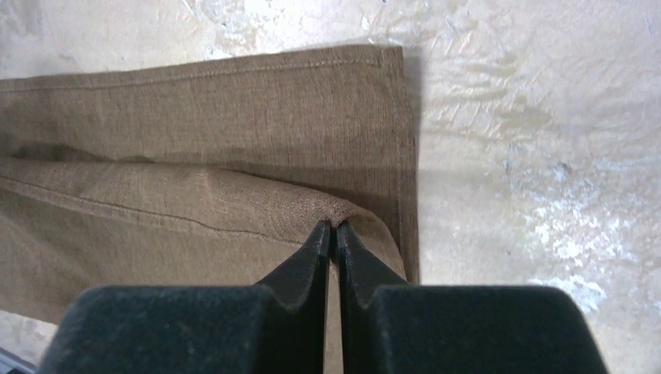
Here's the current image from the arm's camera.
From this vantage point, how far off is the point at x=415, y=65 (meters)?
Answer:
0.165
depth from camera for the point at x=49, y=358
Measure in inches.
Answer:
1.2
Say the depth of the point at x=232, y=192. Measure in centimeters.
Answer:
21.7
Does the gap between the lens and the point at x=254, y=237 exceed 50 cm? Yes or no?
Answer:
no
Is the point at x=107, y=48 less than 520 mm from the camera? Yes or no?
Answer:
yes
